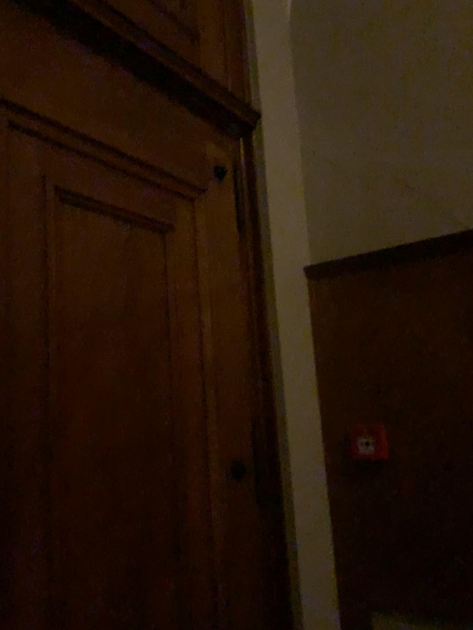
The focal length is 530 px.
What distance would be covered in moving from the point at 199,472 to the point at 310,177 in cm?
142

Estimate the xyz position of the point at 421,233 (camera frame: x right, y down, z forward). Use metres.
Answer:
(0.75, -0.30, 2.12)

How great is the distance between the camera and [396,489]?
2.03 metres

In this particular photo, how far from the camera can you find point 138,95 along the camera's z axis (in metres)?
1.72

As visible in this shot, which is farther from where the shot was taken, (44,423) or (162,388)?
(162,388)

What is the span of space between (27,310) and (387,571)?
166 centimetres

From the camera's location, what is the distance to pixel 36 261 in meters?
1.29

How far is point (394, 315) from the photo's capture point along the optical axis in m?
2.11

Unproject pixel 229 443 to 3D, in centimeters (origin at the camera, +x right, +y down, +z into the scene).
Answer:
(-2, 46, 180)

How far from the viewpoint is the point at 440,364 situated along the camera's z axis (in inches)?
78.0

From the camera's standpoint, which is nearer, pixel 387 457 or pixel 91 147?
pixel 91 147

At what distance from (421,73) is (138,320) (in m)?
1.58

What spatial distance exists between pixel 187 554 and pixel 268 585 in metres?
0.46

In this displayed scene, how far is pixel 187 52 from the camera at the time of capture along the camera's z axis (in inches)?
76.4

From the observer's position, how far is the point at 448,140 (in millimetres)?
2082

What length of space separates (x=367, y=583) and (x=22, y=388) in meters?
1.59

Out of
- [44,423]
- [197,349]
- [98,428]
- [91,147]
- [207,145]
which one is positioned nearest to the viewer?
[44,423]

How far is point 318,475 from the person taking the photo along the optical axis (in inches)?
85.1

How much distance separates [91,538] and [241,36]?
205cm

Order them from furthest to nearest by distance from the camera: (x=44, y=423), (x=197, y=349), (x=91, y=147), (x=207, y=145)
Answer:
(x=207, y=145) > (x=197, y=349) > (x=91, y=147) > (x=44, y=423)

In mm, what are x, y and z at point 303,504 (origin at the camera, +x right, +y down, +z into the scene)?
(264, 768, 2057)

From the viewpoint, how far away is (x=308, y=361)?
222 centimetres
